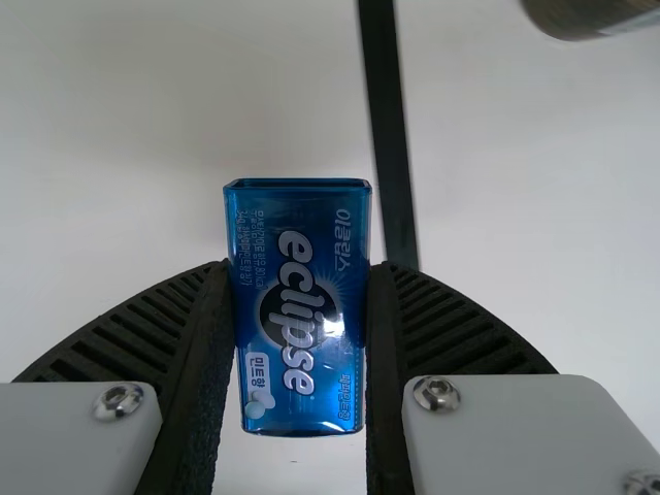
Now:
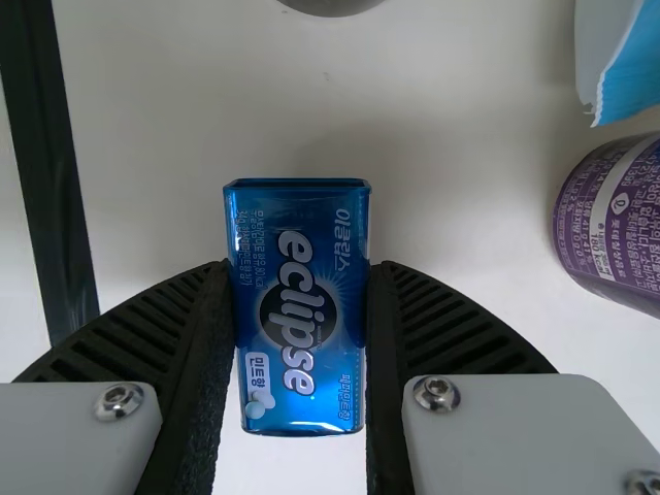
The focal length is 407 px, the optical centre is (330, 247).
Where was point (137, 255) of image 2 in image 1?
[443, 203]
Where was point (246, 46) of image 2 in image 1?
[517, 61]
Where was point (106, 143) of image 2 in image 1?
[427, 131]
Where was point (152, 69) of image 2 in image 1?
[458, 80]
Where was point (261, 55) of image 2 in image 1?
[526, 66]
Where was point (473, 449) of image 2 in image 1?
on the gripper
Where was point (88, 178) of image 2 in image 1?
[415, 154]
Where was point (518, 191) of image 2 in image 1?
out of view
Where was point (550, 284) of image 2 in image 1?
out of view
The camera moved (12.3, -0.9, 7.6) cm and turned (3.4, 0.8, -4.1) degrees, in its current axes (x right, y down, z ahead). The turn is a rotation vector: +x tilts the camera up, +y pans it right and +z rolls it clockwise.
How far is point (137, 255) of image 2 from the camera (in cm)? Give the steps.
Match in image 1: (443, 203)
Lens distortion: small
Corrected for the turn = (443, 203) rotated by (-3.4, -0.8, 4.1) degrees = (438, 235)
Disparity in x = 438 - 137 = 301 px
Pixels from centre = 438 - 330 = 108 px
Depth = (focal length · move right - pixels from centre · move ahead) / disparity = (407 · 12.3 - 108 · 7.6) / 301 = (5006.1 - 820.8) / 301 = 4185.3 / 301 = 13.9 cm
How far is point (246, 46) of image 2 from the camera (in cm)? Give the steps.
Match in image 1: (517, 61)
Lens distortion: small
Corrected for the turn = (517, 61) rotated by (-3.4, -0.8, 4.1) degrees = (517, 104)
Disparity in x = 517 - 246 = 271 px
Pixels from centre = 517 - 330 = 187 px
Depth = (focal length · move right - pixels from centre · move ahead) / disparity = (407 · 12.3 - 187 · 7.6) / 271 = (5006.1 - 1421.2) / 271 = 3584.9 / 271 = 13.2 cm
